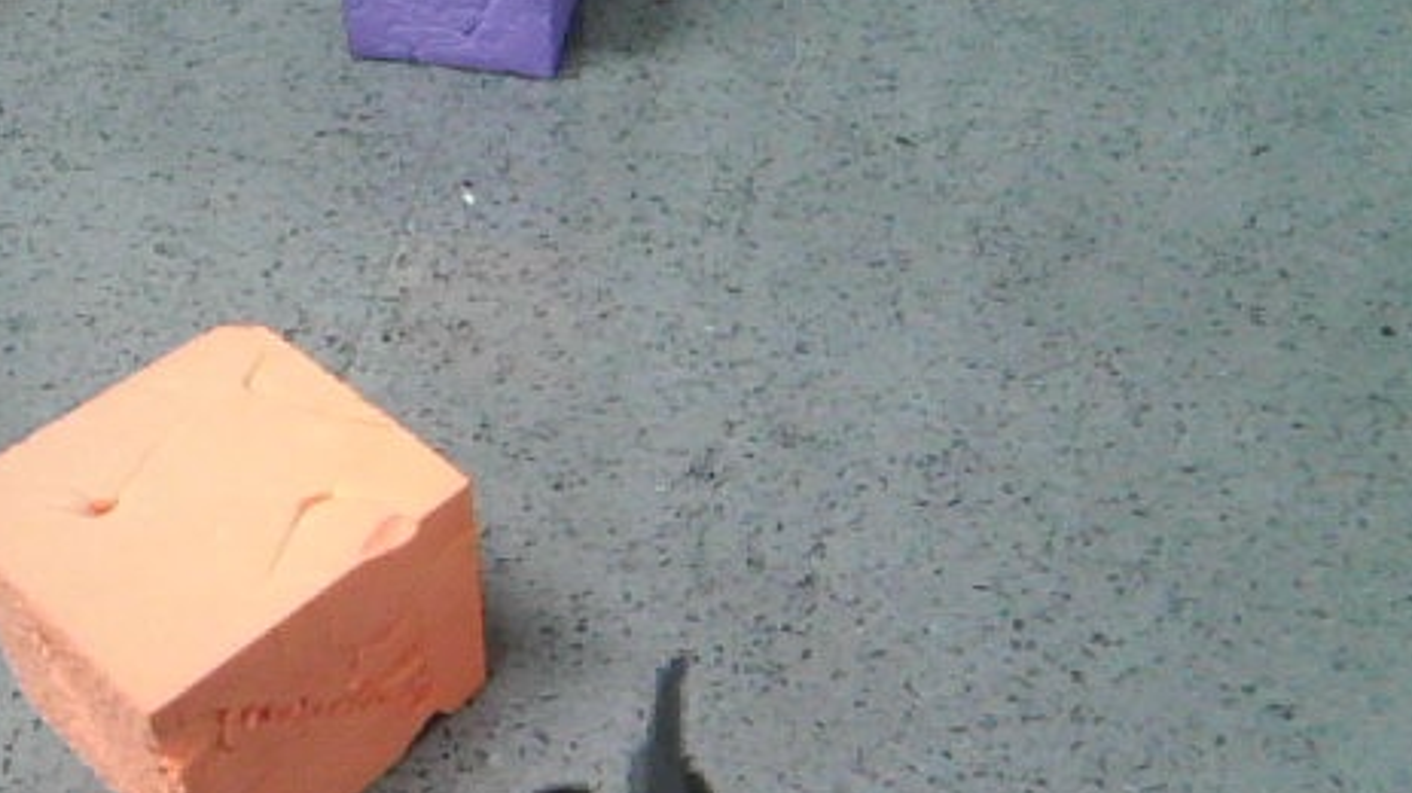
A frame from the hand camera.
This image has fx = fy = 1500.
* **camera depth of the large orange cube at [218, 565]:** 23.1 cm
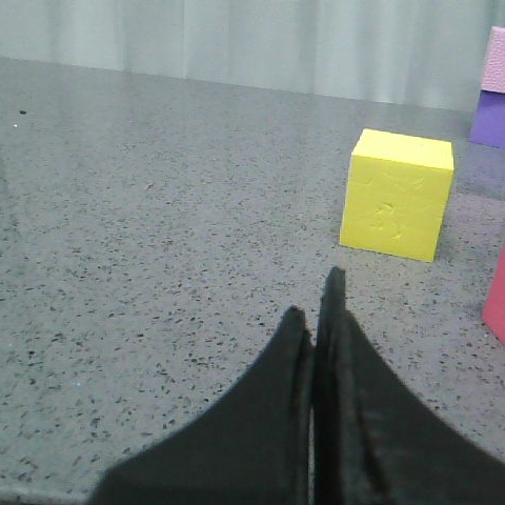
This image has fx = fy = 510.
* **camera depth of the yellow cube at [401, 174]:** 30.1 cm
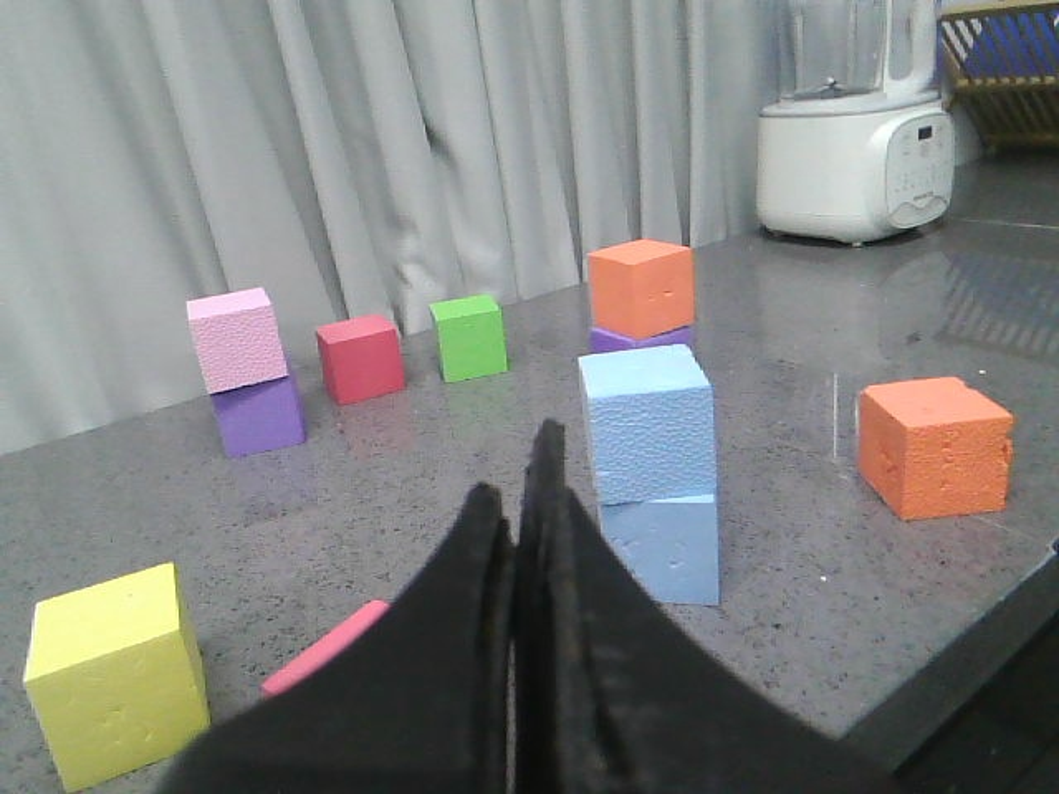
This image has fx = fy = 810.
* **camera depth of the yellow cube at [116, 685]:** 34.6 cm
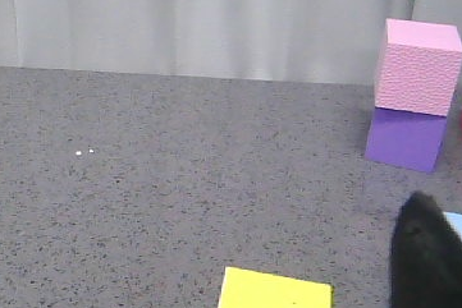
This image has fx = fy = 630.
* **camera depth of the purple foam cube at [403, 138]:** 56.2 cm
